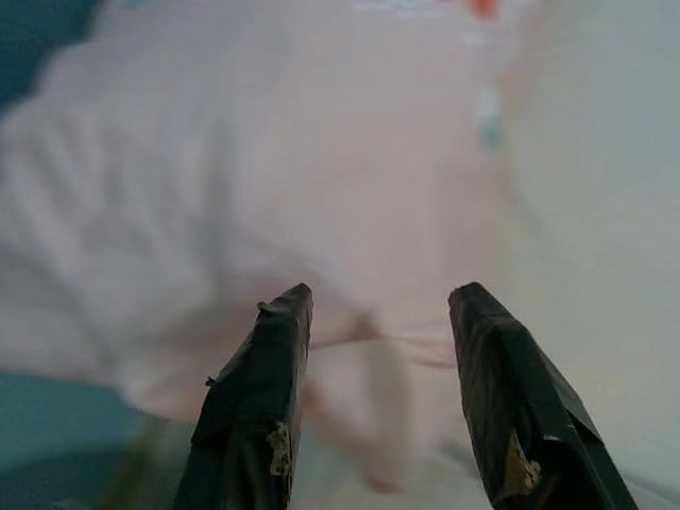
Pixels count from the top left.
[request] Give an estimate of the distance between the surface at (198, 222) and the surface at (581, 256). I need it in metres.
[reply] 0.266
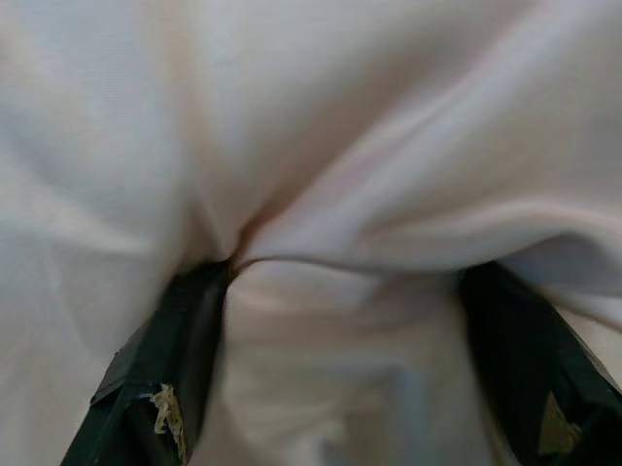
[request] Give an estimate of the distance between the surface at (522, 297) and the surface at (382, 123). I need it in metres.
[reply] 0.043
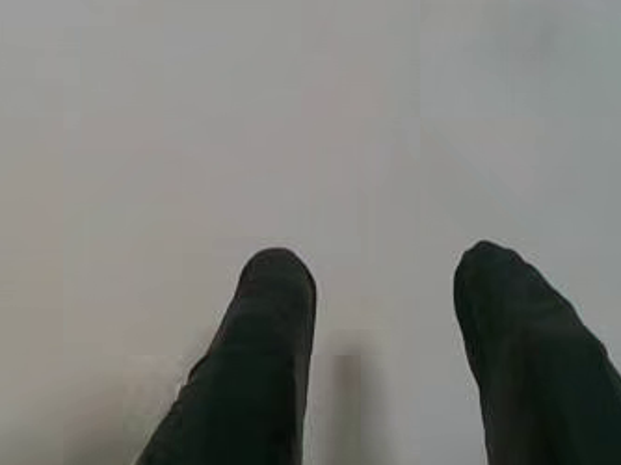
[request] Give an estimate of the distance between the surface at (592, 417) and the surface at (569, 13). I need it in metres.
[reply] 0.166
